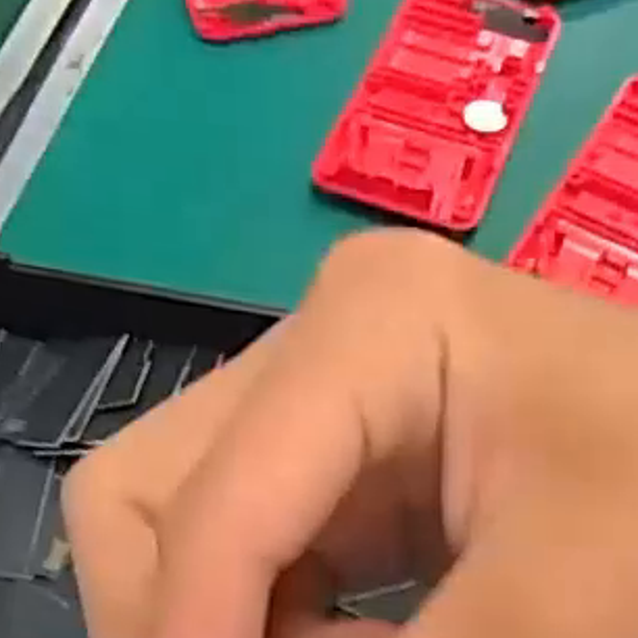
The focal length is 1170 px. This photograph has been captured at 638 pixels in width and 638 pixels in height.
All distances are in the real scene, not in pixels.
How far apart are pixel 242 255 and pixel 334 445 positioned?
51.5 centimetres

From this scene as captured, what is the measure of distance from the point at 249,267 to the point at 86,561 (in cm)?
49.8

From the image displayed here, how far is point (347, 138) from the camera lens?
426 millimetres

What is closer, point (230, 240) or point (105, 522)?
point (105, 522)

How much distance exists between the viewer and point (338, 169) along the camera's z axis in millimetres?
415

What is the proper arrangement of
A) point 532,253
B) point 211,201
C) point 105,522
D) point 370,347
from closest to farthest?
point 370,347
point 105,522
point 532,253
point 211,201

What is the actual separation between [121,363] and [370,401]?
0.187 meters

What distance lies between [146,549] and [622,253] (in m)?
0.266

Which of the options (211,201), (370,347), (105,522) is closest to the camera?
(370,347)

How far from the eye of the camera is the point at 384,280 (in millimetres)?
175

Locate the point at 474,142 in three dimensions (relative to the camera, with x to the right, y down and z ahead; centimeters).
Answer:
(5.6, -6.4, 43.5)

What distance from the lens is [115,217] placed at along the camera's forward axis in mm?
669

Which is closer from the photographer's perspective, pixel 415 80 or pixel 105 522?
pixel 105 522

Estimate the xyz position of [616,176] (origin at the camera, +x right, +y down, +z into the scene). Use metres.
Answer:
(0.106, -0.051, 0.430)

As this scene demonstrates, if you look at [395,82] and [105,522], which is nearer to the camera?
[105,522]

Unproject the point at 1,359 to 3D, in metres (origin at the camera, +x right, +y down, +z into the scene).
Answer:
(-0.097, 0.012, 0.352)

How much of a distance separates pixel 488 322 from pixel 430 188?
25.1 cm

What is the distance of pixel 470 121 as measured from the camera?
1.431ft

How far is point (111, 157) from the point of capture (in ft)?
2.124

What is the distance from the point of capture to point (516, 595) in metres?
0.172

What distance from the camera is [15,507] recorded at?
32.7 centimetres

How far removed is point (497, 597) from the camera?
0.562 ft
